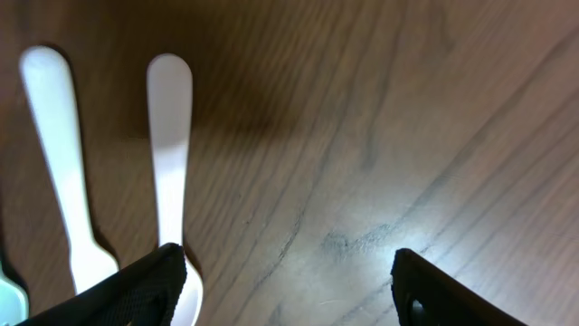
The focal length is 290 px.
Query: In the left-right direction, how far is the white spoon located at 45,71 from the fingers?
Options: 5.0 in left | 5.0 in right
Result: 5.0 in left
Query: As viewed from the wrist camera, by how much is the white spoon located at 45,71 above or below the gripper's line?
Options: 2.0 in down | 2.0 in up
Result: 2.0 in up
Query: Camera distance of the white spoon located at 45,71?
Options: 6.0 in | 3.1 in | 11.3 in
Result: 6.0 in
